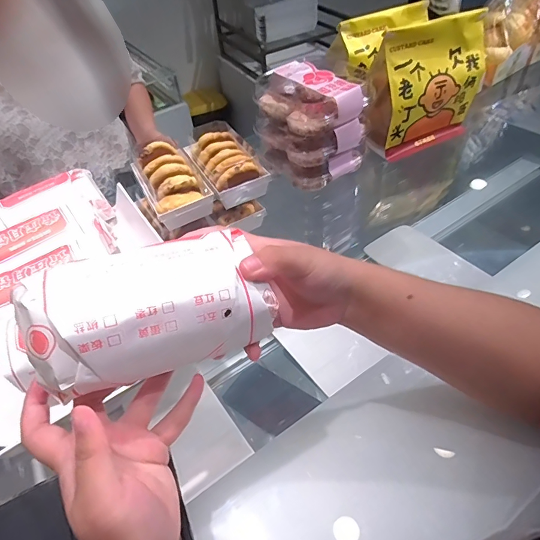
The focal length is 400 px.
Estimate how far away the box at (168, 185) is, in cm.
52.5
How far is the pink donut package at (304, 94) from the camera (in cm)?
61.1
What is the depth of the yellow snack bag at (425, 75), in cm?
67.3
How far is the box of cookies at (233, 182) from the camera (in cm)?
55.3
